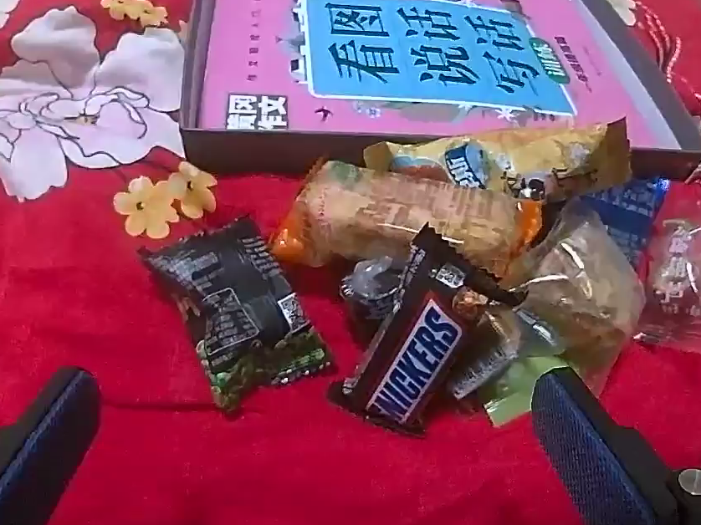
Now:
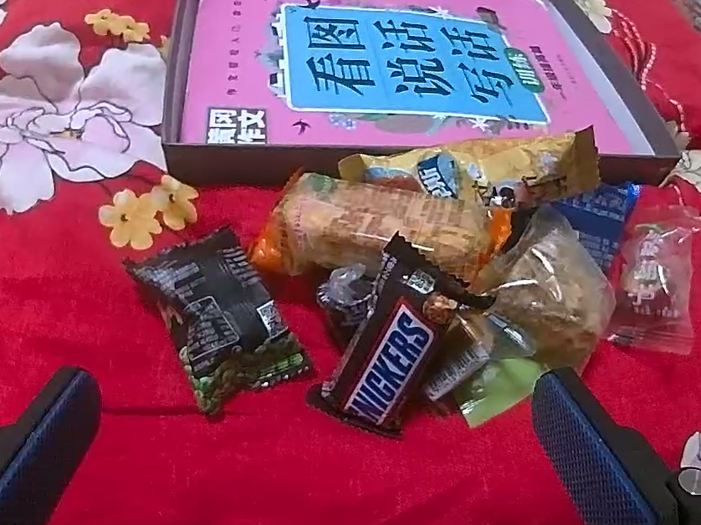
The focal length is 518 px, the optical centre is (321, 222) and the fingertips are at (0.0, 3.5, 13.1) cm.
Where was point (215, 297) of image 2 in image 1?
[234, 289]
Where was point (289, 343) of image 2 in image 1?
[310, 337]
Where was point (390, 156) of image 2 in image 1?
[416, 145]
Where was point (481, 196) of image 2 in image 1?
[510, 187]
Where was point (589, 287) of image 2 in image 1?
[619, 284]
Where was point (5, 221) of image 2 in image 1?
[16, 209]
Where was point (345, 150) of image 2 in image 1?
[370, 137]
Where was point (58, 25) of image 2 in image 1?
[74, 9]
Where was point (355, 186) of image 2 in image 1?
[380, 175]
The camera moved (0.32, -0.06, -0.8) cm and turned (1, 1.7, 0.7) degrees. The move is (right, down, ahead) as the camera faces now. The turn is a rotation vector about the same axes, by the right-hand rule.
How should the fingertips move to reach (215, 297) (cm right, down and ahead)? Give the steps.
Match in image 1: (234, 289)
Lens distortion: small
With the camera's turn undone = (234, 289) rotated by (-1, -1.7, -0.7) degrees = (219, 300)
Parallax in x = 219 - 215 = 4 px, too small to triangulate
Estimated depth ≈ 18.6 cm
Right of the camera = (x - centre x) × depth / focal length = (215 - 321) × 18.6 / 518 = -3.8 cm
Down from the camera = (y - centre y) × depth / focal length = (297 - 222) × 18.6 / 518 = 2.7 cm
Offset = (right, down, depth) - fingertips = (-3.8, 2.7, 18.6) - (0.0, 3.5, 13.1) = (-3.8, -0.8, 5.5) cm
Is that point where the fingertips would close? no
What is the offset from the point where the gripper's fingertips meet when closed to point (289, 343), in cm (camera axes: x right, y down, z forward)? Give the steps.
Match in image 1: (310, 337)
Lens distortion: small
With the camera's turn undone = (310, 337) rotated by (-1, -1.7, -0.7) degrees = (296, 347)
Parallax in x = 296 - 289 = 7 px, too small to triangulate
Estimated depth ≈ 19.7 cm
Right of the camera = (x - centre x) × depth / focal length = (289 - 321) × 19.7 / 518 = -1.2 cm
Down from the camera = (y - centre y) × depth / focal length = (343 - 222) × 19.7 / 518 = 4.6 cm
Offset = (right, down, depth) - fingertips = (-1.2, 4.6, 19.7) - (0.0, 3.5, 13.1) = (-1.2, 1.1, 6.6) cm
Is that point where the fingertips would close? no
